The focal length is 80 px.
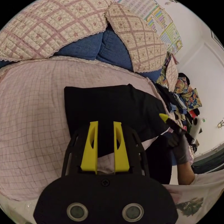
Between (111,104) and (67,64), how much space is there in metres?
0.435

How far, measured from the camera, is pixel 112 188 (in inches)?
1.48

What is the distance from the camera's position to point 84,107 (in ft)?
1.024

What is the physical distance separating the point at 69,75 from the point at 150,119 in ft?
1.963

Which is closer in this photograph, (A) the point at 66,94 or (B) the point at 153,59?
(A) the point at 66,94

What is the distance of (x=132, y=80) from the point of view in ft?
2.756

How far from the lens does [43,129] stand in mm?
200

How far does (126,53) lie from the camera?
0.724 meters

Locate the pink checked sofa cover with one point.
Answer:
(27, 120)

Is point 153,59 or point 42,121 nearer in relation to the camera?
point 42,121

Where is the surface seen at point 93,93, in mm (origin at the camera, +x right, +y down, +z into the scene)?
(-87, -91, 374)

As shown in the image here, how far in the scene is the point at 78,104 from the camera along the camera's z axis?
0.305m

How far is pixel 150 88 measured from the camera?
3.324 ft

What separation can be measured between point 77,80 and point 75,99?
17.5 cm

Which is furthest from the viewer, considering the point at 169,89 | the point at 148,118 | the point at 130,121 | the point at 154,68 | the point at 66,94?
the point at 169,89

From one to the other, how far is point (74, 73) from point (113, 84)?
0.900 feet

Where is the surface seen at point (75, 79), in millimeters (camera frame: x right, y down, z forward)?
(-203, -194, 408)

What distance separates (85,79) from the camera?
0.449 meters
